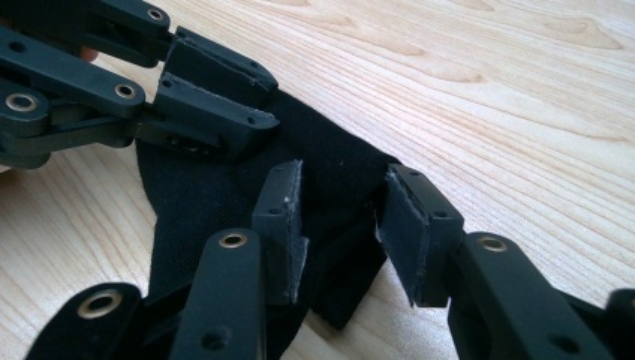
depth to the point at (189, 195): 102 mm
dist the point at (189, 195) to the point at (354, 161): 53 mm
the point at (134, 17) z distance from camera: 115 mm
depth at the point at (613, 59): 164 mm
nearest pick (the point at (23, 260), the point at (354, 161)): the point at (354, 161)
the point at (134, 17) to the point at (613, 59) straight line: 221 mm
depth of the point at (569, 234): 120 mm
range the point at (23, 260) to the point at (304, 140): 126 mm
